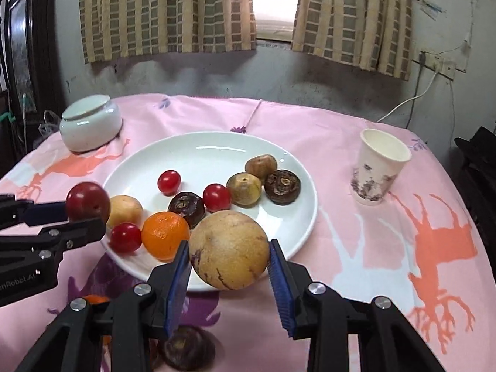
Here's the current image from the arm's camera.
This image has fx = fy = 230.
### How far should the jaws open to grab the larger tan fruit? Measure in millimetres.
41 mm

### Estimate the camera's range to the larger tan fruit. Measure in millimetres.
106 mm

